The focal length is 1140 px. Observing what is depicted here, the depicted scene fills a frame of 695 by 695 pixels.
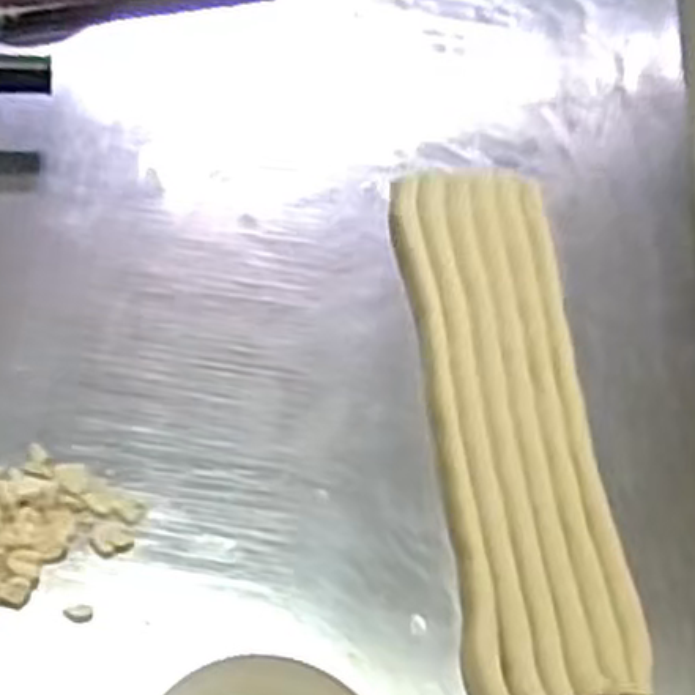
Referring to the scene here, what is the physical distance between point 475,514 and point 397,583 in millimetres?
66

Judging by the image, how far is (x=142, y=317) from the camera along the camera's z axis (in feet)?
2.66

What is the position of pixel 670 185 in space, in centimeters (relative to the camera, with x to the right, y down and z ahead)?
(24.8, -12.3, 96.5)

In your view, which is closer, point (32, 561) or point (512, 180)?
point (32, 561)

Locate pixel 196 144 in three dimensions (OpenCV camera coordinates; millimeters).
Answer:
(-121, -160, 919)

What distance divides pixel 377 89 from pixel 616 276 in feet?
0.84

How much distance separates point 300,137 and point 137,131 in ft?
0.43

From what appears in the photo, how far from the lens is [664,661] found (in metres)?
0.72

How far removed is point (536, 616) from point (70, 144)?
50.2 centimetres

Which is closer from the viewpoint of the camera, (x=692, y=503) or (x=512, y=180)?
(x=692, y=503)

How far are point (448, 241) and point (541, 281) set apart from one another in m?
0.07

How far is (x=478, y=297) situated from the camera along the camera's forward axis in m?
0.84

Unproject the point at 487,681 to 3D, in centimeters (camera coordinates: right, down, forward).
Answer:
(8.3, 19.8, 67.5)

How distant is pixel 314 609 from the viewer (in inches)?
27.27

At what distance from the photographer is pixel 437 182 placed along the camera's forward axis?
891mm

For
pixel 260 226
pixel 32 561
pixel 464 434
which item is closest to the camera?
pixel 32 561

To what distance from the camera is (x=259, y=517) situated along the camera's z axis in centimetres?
72.7

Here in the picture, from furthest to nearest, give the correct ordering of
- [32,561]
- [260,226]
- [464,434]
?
[260,226] → [464,434] → [32,561]

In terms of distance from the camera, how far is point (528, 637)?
68.9 cm

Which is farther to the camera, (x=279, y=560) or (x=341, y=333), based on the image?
(x=341, y=333)

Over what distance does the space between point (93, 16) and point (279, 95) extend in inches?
7.05

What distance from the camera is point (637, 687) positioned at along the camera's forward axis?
26.81 inches

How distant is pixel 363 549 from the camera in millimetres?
722
